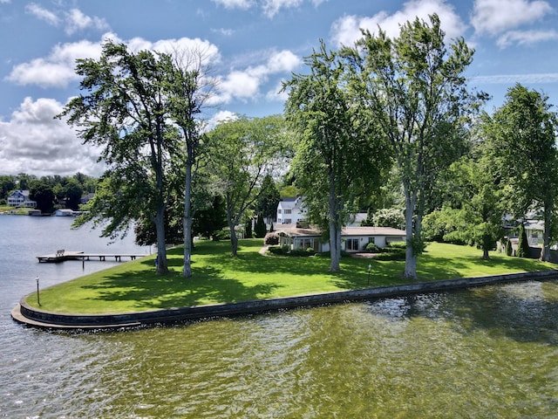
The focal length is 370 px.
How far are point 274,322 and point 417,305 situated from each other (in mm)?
9764

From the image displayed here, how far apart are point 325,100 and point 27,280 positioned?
28215mm

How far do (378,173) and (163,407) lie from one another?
2456 centimetres

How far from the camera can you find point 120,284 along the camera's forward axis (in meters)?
24.6

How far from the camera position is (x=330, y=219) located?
1190 inches

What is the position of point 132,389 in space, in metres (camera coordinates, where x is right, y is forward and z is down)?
(-4.77, 12.00, 5.88)

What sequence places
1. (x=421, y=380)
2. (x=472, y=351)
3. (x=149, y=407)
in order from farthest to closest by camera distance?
1. (x=472, y=351)
2. (x=421, y=380)
3. (x=149, y=407)

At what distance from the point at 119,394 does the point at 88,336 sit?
5859 millimetres

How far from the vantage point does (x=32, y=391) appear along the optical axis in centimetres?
1187

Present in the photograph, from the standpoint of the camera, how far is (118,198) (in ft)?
86.3

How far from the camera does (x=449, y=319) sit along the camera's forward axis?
2012cm

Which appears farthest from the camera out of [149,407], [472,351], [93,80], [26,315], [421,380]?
[93,80]

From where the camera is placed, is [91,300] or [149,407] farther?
[91,300]

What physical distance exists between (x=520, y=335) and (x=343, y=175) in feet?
53.7

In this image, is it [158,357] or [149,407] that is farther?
[158,357]

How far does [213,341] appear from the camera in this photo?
16016 mm

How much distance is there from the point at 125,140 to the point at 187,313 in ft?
46.0

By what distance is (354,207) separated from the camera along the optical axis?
29016mm

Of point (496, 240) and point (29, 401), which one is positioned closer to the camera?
point (29, 401)

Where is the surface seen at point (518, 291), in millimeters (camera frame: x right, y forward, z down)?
(17815, 27328, 6068)

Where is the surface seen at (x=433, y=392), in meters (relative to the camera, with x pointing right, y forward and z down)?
(5.15, 12.21, 6.08)

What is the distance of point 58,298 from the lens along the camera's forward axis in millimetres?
20703

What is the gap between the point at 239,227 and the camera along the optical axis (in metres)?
60.4
